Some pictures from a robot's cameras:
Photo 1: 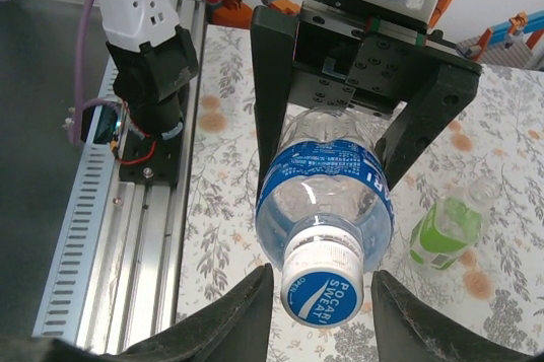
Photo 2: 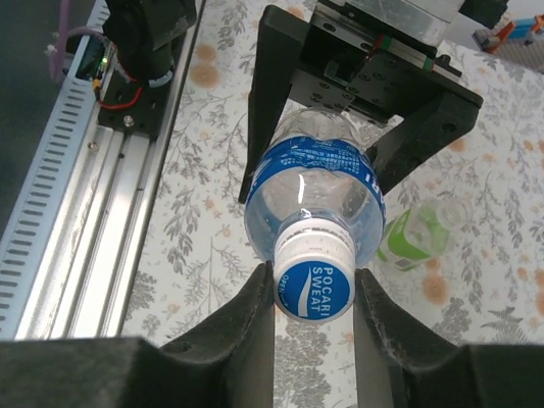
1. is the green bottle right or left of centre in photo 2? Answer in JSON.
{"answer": "right"}
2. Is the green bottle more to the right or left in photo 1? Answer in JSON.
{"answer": "right"}
